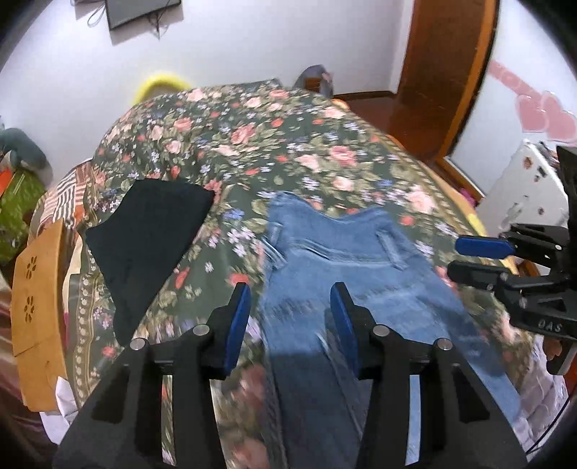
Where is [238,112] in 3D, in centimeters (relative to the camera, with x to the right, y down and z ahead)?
(-12.9, -30.3, 48.7)

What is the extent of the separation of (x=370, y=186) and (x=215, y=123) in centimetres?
37.9

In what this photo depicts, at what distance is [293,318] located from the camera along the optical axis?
0.515 ft

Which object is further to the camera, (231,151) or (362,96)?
(362,96)

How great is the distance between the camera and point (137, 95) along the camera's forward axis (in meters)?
0.859

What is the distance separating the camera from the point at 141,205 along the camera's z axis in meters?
0.354

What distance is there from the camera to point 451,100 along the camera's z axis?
1.188 m

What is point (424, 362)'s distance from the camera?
6.0cm

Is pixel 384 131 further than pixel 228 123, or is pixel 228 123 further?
pixel 384 131

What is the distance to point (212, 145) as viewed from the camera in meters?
0.421

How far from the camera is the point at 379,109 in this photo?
163.8 centimetres

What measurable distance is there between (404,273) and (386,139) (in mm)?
325

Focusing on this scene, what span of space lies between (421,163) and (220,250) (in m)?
0.428

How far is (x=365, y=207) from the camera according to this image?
330mm

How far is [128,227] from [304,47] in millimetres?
1577

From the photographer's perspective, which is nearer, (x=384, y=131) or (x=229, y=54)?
(x=229, y=54)

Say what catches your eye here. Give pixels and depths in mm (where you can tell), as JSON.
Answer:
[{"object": "flowered bedspread", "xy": [252, 137], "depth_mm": 437}, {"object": "wooden board", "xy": [36, 307]}, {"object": "wooden door", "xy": [444, 72], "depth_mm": 1106}, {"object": "folded black garment", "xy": [148, 231], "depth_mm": 317}]

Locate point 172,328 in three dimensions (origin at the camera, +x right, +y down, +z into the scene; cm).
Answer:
(-12.0, 9.8, 18.9)
